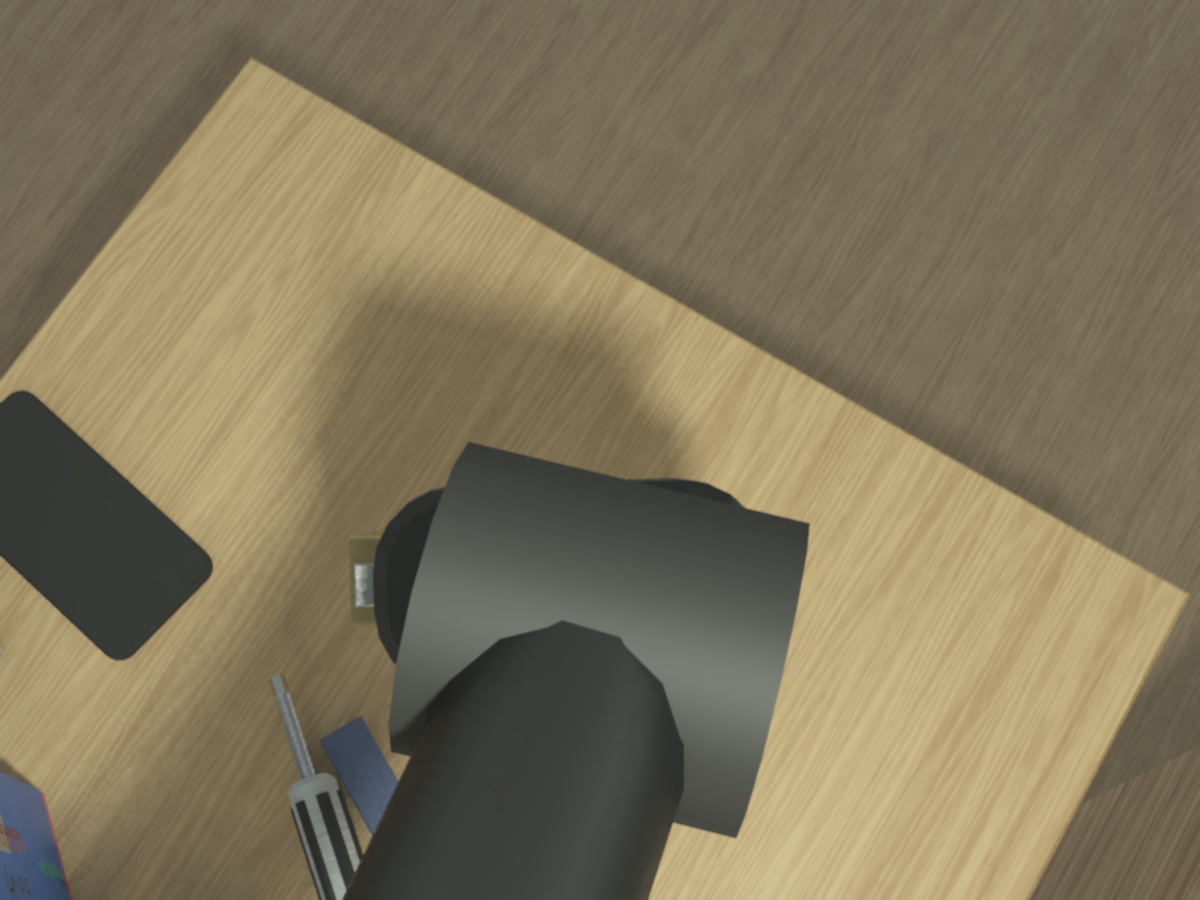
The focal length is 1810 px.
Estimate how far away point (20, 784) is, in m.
0.86
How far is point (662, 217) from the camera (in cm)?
204.5
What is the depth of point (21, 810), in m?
0.84
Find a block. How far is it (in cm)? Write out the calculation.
Position in the image: (361, 769)
Endpoints: (345, 787), (387, 763)
Apparent size = √((387 - 345)² + (787 - 763)²) = 48 px
Physical size ≈ 2.3 cm
Distance from the camera = focal length · physical size / apparent size = 1810 · 2.3 / 48 = 86.7 cm
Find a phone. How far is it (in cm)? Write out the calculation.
Position in the image: (89, 533)
Endpoints: (24, 578), (120, 474)
Apparent size = √((120 - 24)² + (578 - 474)²) = 142 px
Physical size ≈ 7.1 cm
Distance from the camera = focal length · physical size / apparent size = 1810 · 7.1 / 142 = 90.5 cm
